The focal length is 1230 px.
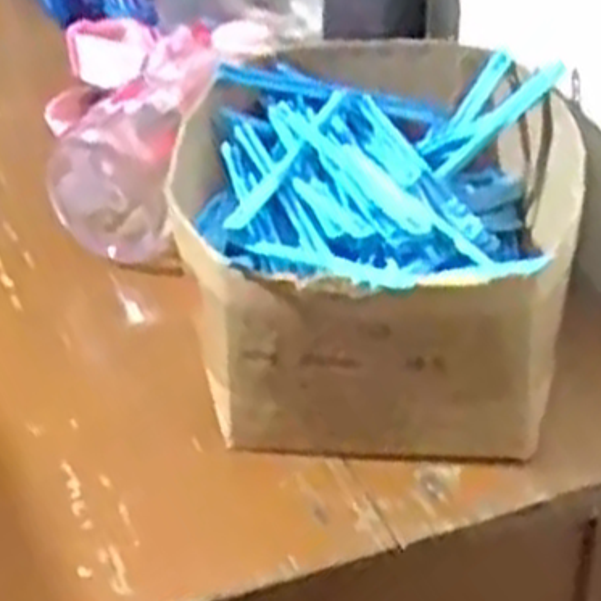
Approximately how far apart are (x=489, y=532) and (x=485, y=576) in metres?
0.03

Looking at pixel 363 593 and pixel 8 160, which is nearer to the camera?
pixel 363 593

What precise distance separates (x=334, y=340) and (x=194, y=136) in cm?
21.4

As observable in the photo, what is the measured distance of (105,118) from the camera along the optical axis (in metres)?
0.72

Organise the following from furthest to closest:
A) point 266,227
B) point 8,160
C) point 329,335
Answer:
point 8,160
point 266,227
point 329,335

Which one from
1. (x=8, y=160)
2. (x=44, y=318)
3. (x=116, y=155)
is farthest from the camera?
(x=8, y=160)

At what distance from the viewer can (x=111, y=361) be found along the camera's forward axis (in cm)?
64.4

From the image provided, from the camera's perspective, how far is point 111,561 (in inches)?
20.49

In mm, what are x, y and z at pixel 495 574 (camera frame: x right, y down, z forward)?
(91, 127, 570)

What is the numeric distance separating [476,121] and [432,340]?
0.20 m

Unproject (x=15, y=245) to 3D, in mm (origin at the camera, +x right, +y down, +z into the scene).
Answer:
(-167, -32, 722)

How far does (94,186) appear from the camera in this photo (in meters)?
0.74

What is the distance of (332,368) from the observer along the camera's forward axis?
527mm

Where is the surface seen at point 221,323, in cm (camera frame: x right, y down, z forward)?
(-3.7, 1.1, 57.2)

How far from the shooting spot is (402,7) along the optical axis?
745 mm

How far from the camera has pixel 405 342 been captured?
0.52 m

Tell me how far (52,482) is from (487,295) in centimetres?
21.1

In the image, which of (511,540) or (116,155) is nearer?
(511,540)

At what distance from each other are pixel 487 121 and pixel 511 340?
17.7 centimetres

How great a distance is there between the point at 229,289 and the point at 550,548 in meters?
0.20

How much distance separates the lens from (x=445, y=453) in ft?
1.83

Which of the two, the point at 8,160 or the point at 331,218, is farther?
the point at 8,160

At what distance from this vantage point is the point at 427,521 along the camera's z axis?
0.54 m
